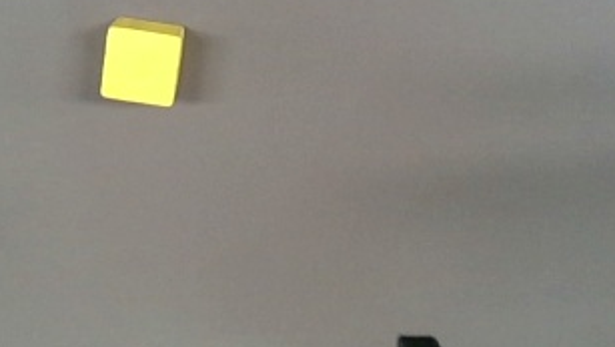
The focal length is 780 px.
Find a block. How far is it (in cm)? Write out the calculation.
Position in the image: (139, 61)
Edges: (136, 102), (148, 21)
Size in pixels = √((148 - 136)² + (102 - 21)²) = 82 px
Real size ≈ 5.6 cm
Distance from the camera = focal length · real size / size in pixels = 780 · 5.6 / 82 = 53.3 cm
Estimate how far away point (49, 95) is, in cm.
57.6
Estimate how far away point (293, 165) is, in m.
0.588
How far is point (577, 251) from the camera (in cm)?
60.3
